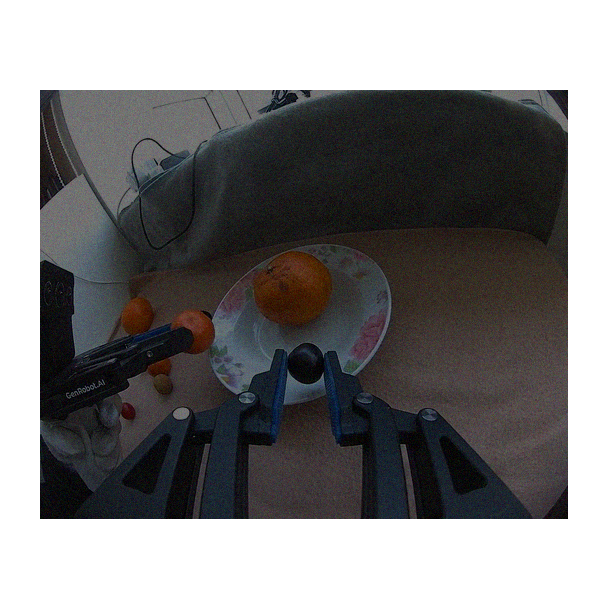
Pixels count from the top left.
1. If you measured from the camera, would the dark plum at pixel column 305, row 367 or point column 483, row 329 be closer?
the dark plum at pixel column 305, row 367
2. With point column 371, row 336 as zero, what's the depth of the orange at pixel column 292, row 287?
2.3 cm
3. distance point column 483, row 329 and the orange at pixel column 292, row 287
16.9 cm
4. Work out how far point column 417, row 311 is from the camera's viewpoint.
17.4 cm
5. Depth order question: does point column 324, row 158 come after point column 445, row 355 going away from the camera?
yes
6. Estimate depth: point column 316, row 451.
12.9 cm
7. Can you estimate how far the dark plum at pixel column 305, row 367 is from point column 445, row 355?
11.5 cm
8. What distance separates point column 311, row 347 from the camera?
12.2 cm
